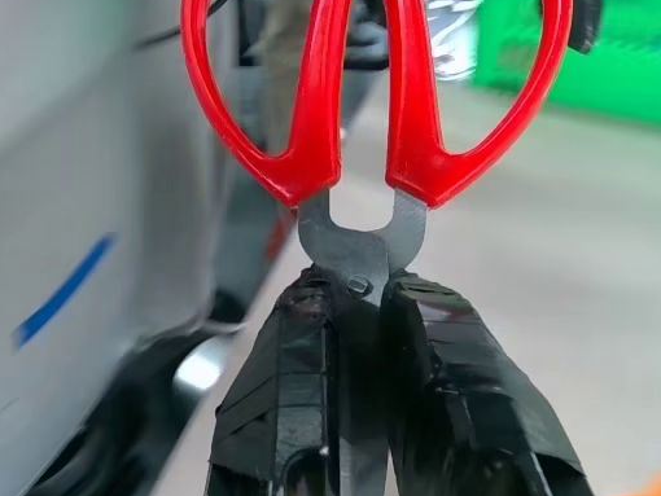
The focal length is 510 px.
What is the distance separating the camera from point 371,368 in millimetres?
83

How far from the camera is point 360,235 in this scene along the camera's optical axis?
0.094 meters

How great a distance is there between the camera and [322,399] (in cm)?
5.9

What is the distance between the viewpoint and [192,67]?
10.4cm

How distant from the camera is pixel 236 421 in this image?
60 millimetres

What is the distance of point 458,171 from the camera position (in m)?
0.096

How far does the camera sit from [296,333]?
2.79 inches

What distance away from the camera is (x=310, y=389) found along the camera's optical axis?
61 mm

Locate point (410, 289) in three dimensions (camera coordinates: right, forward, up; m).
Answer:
(0.013, 0.083, -0.007)

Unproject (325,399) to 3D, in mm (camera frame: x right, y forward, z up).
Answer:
(-1, 59, -18)

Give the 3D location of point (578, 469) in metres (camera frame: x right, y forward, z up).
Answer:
(0.029, 0.060, -0.026)

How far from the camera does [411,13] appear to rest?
0.093 metres

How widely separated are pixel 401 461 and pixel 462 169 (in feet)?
0.172

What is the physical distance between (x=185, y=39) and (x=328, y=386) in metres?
0.079
